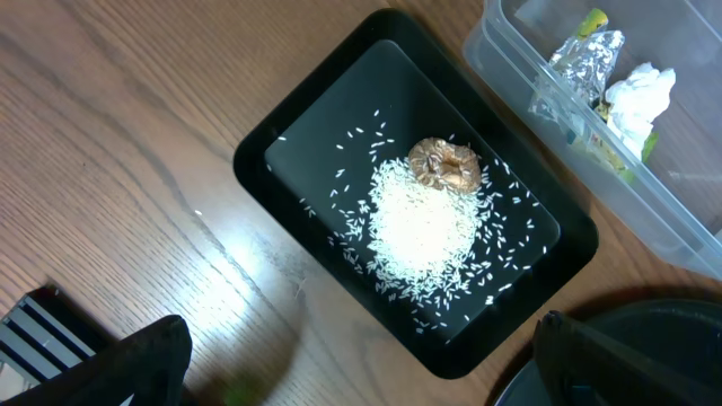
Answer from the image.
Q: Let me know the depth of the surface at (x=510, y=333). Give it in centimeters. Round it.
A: 32 cm
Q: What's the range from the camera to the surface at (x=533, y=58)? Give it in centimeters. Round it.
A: 23 cm
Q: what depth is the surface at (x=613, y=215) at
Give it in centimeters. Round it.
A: 35 cm
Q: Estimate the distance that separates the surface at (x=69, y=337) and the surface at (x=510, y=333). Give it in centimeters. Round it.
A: 39 cm
